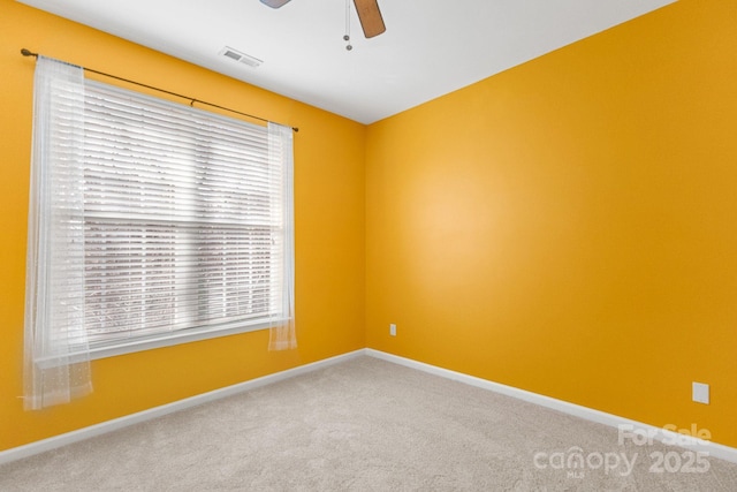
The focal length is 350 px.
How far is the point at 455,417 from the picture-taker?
253cm

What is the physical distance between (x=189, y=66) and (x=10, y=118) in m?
1.21

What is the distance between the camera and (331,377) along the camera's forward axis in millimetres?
3371

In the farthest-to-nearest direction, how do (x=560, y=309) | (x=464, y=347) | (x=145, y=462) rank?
1. (x=464, y=347)
2. (x=560, y=309)
3. (x=145, y=462)

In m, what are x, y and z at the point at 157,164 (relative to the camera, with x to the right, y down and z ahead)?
(-1.58, -0.61, 2.58)

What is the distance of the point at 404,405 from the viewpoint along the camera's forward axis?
9.04 ft

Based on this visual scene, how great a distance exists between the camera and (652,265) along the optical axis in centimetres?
222

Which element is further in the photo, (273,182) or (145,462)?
(273,182)

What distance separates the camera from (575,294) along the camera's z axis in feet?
8.38

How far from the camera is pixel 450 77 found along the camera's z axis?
3059mm

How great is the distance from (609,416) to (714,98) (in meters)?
2.09

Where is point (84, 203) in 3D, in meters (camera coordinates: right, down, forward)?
(-1.86, -0.28, 2.26)

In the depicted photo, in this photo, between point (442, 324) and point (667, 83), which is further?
point (442, 324)

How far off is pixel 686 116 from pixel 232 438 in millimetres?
3499

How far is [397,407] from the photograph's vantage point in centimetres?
271

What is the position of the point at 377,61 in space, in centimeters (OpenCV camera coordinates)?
(7, -149, 279)

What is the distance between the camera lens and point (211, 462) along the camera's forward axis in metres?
2.01

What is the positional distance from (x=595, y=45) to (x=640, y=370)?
2.25 meters

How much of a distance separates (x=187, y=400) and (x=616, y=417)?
313cm

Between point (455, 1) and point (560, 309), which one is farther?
point (560, 309)

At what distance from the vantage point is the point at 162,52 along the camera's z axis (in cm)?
264

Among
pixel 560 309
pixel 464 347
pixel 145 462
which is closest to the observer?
pixel 145 462

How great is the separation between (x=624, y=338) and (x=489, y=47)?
228 centimetres
